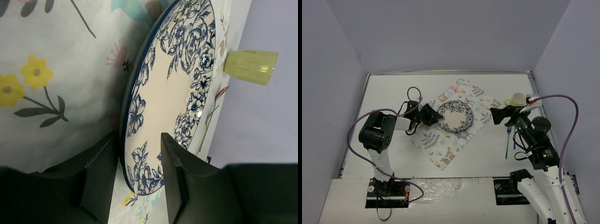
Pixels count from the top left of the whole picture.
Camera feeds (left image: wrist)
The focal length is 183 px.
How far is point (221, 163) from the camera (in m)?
0.787
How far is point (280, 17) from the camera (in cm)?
58.6
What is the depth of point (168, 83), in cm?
19.4
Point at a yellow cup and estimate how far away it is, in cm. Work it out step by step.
Location: (250, 66)
Opposite edges: (246, 80), (253, 49)
Size in pixels = √((253 - 246)² + (80 - 49)²) = 32 px
True size ≈ 7.7 cm
Depth = focal length · true size / size in pixels = 183 · 7.7 / 32 = 44.0 cm
